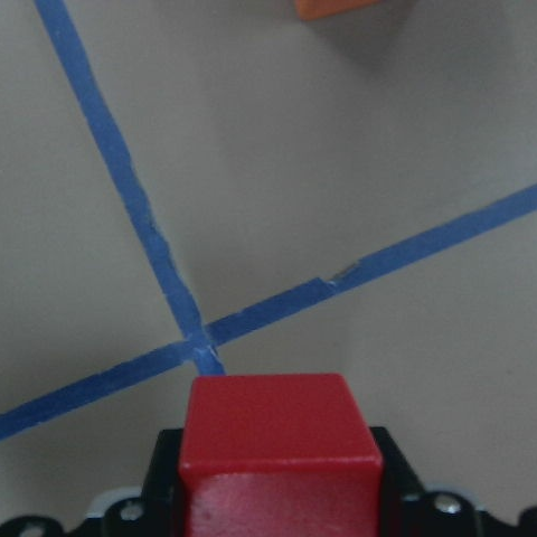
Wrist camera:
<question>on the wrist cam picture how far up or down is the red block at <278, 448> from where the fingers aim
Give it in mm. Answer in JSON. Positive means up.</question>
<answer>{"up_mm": 15}</answer>
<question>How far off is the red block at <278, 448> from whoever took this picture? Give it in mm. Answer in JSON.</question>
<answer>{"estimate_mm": 133}</answer>
